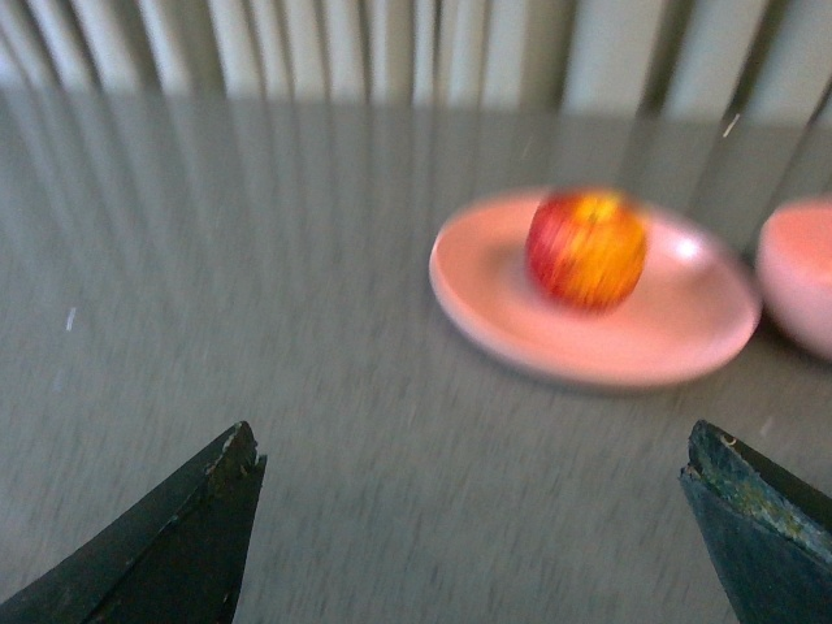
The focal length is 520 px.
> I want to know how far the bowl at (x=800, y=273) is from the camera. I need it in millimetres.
274 millimetres
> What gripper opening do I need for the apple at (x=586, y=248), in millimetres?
67 millimetres
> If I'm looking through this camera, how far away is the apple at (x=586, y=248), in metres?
0.285 metres
